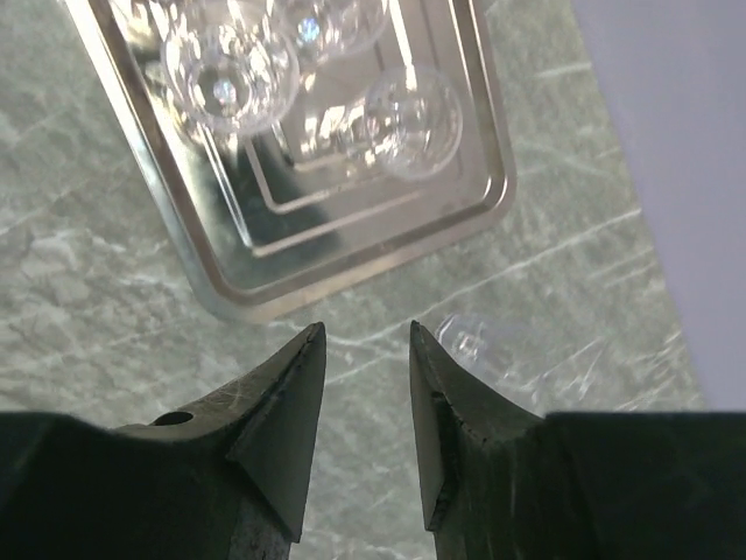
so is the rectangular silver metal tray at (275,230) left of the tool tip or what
Yes.

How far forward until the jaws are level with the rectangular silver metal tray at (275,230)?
The rectangular silver metal tray at (275,230): 143mm.

